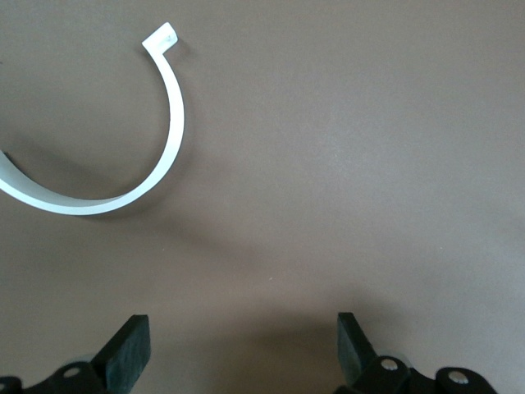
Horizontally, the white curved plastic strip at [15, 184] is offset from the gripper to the left.
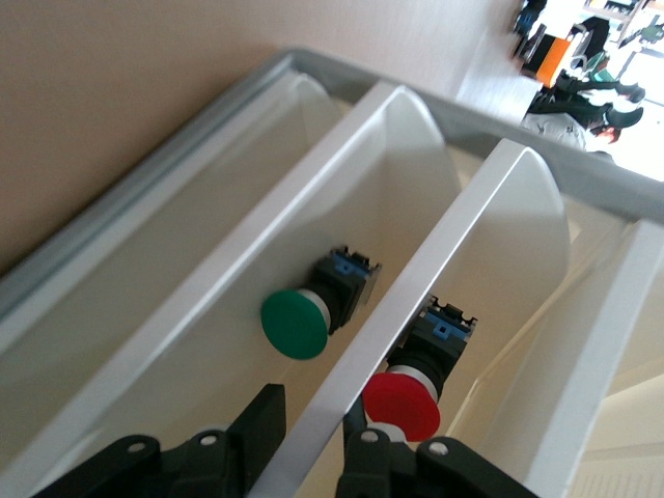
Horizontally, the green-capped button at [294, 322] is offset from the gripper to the left.
